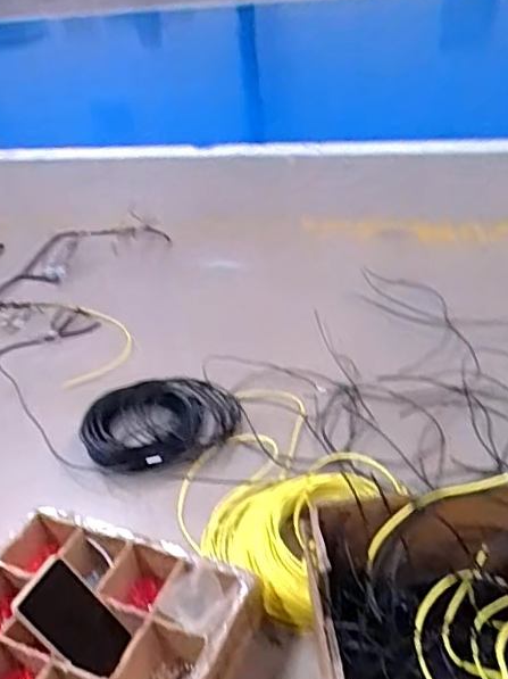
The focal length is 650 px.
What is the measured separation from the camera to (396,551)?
0.651m

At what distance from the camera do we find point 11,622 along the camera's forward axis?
0.726 meters

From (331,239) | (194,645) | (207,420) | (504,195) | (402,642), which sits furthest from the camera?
(504,195)

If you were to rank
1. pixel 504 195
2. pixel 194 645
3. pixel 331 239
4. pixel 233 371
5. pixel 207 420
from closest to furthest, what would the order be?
pixel 194 645
pixel 207 420
pixel 233 371
pixel 331 239
pixel 504 195

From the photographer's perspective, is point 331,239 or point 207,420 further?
point 331,239

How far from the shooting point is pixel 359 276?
56.82 inches

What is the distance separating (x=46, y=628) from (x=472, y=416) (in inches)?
28.55

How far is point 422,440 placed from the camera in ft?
3.444

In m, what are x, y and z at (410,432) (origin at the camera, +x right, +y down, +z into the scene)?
(0.259, 0.154, 1.070)

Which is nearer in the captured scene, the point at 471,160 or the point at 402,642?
the point at 402,642

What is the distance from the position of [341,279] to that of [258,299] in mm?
218

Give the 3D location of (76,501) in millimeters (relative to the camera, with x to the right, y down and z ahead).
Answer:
(-276, 251, 995)

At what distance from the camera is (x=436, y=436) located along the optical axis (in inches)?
41.51

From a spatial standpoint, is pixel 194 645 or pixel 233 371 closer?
pixel 194 645

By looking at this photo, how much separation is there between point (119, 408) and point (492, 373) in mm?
655

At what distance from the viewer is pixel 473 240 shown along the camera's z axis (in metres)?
1.601

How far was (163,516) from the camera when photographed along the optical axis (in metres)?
0.960

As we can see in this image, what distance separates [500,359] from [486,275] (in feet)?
1.360

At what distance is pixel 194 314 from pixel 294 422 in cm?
60.3

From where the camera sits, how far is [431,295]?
1.303m

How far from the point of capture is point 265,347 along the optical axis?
1.566 metres

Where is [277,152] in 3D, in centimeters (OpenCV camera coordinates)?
(7.9, -61.8, 217.5)

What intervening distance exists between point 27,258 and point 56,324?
37.6 centimetres
